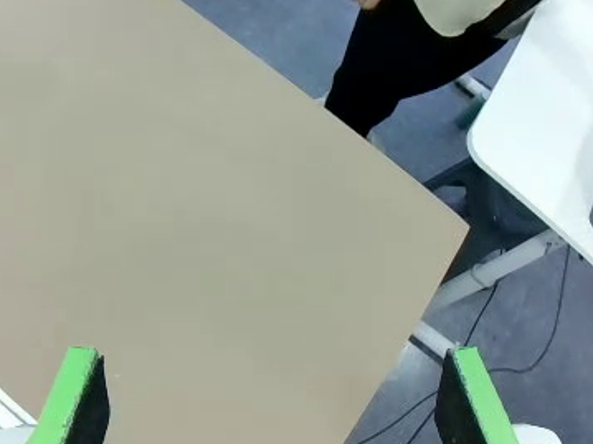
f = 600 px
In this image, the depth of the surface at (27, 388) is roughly 63.1cm.
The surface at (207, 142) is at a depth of 82.0cm.
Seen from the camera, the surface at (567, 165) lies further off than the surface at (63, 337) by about 37.4cm.
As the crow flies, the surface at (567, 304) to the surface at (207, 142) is 170.3cm.
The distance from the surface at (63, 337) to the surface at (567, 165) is 90.0cm.
